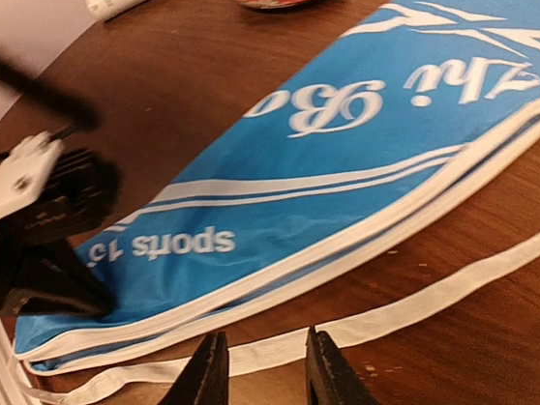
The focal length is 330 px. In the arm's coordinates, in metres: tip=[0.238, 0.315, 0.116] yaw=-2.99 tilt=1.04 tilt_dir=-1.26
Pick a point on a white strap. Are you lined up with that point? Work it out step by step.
White strap: at (277, 351)
Where the gripper would land if lowered straight down: (314, 356)
Offset right in the picture ≈ -0.023 m
Offset up in the picture ≈ 0.004 m
Picture right, in the arm's axes = (cos(yaw), sin(yaw)) = (cos(-2.99), sin(-2.99)) = (-0.989, -0.151)
Picture up, in the arm's axes = (-sin(yaw), cos(yaw)) = (0.151, -0.989)
Move = offset right × picture right + offset up × picture up = -0.023 × (-0.989, -0.151) + 0.004 × (0.151, -0.989) = (0.023, 0.000) m
Target = tip + move = (0.238, 0.315) + (0.023, 0.000) = (0.261, 0.315) m
Length of the move = √(0.023² + 0.000²) = 0.023 m
Lined up (within 0.02 m)? 0.023 ≥ 0.02, so no
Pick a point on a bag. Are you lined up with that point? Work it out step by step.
Bag: at (435, 91)
Where the gripper would land if lowered straight down: (314, 356)
Offset right in the picture ≈ 0.114 m
Offset up in the picture ≈ 0.167 m
Picture right, in the arm's axes = (cos(yaw), sin(yaw)) = (cos(-2.99), sin(-2.99)) = (-0.989, -0.151)
Picture up, in the arm's axes = (-sin(yaw), cos(yaw)) = (0.151, -0.989)
Move = offset right × picture right + offset up × picture up = 0.114 × (-0.989, -0.151) + 0.167 × (0.151, -0.989) = (-0.088, -0.182) m
Target = tip + move = (0.238, 0.315) + (-0.088, -0.182) = (0.150, 0.133) m
Length of the move = √((-0.088)² + (-0.182)²) = 0.202 m
Lined up (within 0.02 m)? 0.202 ≥ 0.02, so no
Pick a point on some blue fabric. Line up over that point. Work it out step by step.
Blue fabric: at (332, 129)
Where the gripper would land if lowered straight down: (314, 356)
Offset right in the picture ≈ 0.029 m
Offset up in the picture ≈ 0.142 m
Picture right, in the arm's axes = (cos(yaw), sin(yaw)) = (cos(-2.99), sin(-2.99)) = (-0.989, -0.151)
Picture up, in the arm's axes = (-sin(yaw), cos(yaw)) = (0.151, -0.989)
Move = offset right × picture right + offset up × picture up = 0.029 × (-0.989, -0.151) + 0.142 × (0.151, -0.989) = (-0.007, -0.145) m
Target = tip + move = (0.238, 0.315) + (-0.007, -0.145) = (0.231, 0.170) m
Length of the move = √((-0.007)² + (-0.145)²) = 0.145 m
Lined up to begin with (within 0.02 m)? 0.145 ≥ 0.02, so no
